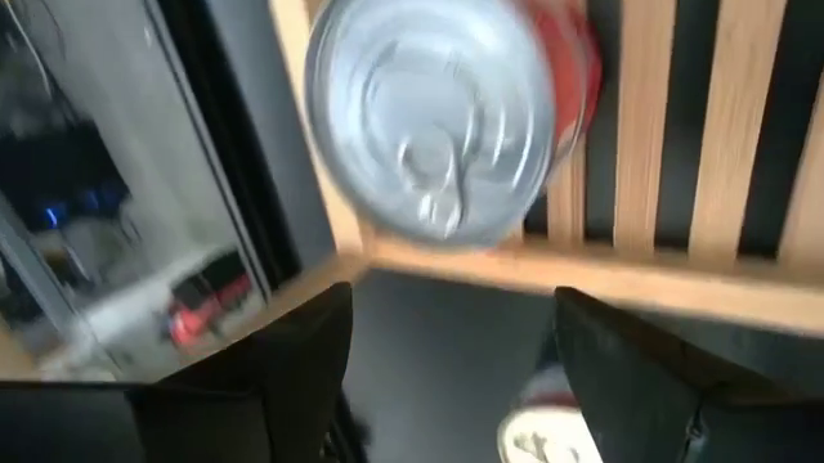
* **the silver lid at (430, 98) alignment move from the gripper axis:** left by 0.006 metres, then up by 0.051 metres
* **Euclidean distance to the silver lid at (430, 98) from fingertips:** 0.061 metres
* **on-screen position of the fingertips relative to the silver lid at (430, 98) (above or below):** below
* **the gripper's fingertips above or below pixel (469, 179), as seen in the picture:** below
